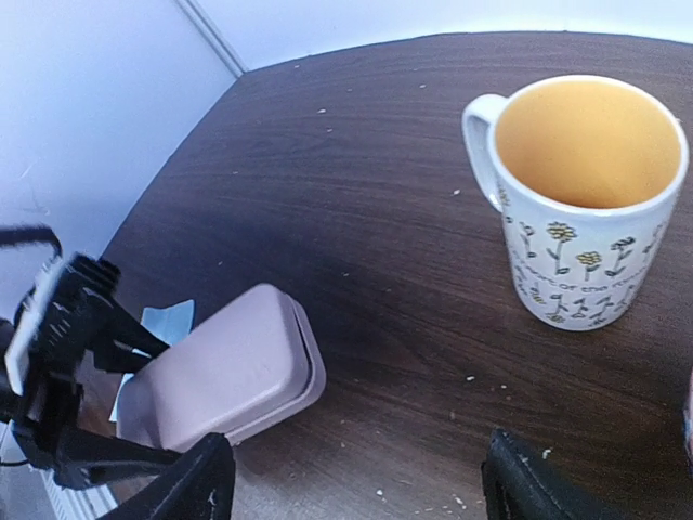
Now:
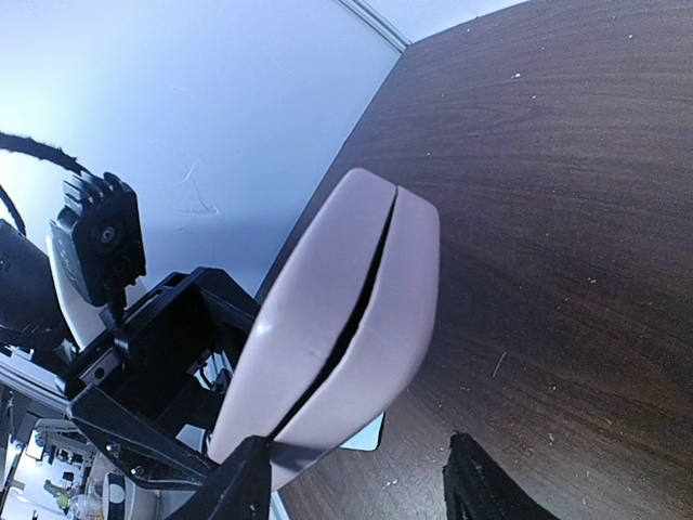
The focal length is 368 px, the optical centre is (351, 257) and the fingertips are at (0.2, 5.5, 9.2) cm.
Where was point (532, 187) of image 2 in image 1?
[310, 203]
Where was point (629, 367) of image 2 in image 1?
[371, 338]
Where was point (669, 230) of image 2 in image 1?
[411, 235]
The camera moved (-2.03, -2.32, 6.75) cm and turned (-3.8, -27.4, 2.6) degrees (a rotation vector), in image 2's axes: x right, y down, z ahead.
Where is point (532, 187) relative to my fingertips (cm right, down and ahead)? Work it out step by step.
In image 1: (310, 203)
Lens distortion: too large to triangulate
Estimated depth ≈ 27.1 cm
Right of the camera ≈ 14.7 cm
Down from the camera ≈ -5.7 cm
Offset = (right, down, depth) - fingertips = (14.7, -5.7, 27.1) - (0.2, 5.5, 9.2) = (14.5, -11.2, 17.9) cm
Would the fingertips close on that exact spot? no
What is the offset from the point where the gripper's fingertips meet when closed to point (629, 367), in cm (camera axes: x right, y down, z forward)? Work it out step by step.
In image 1: (371, 338)
Lens distortion: too large to triangulate
Estimated depth ≈ 15.5 cm
Right of the camera ≈ 15.2 cm
Down from the camera ≈ 6.0 cm
Offset = (right, down, depth) - fingertips = (15.2, 6.0, 15.5) - (0.2, 5.5, 9.2) = (15.0, 0.5, 6.3) cm
Would the fingertips close on that exact spot? no
